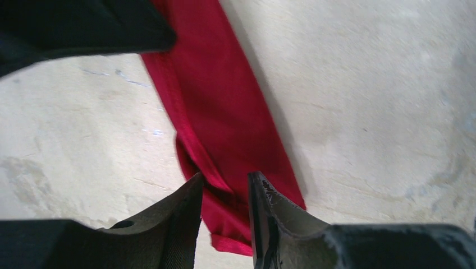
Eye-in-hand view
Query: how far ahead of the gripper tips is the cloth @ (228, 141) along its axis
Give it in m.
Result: It's 0.04 meters.
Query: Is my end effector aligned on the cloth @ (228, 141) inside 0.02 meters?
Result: Yep
